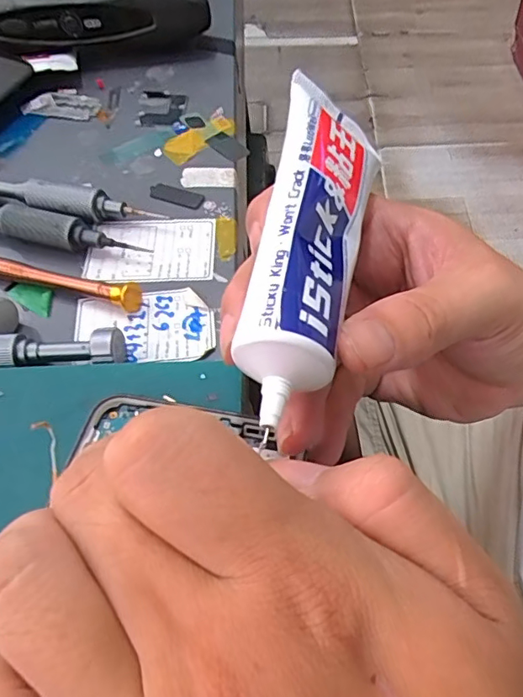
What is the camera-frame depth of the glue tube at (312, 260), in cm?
16.6
